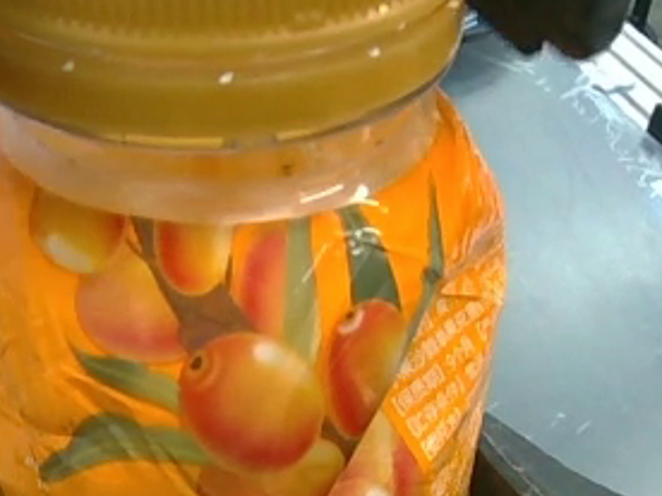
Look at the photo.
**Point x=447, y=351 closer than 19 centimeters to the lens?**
yes

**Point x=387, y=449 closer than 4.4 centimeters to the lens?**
no

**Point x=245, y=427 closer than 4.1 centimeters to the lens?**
no

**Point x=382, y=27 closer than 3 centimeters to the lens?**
no

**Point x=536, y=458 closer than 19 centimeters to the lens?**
yes

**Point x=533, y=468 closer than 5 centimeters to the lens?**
no

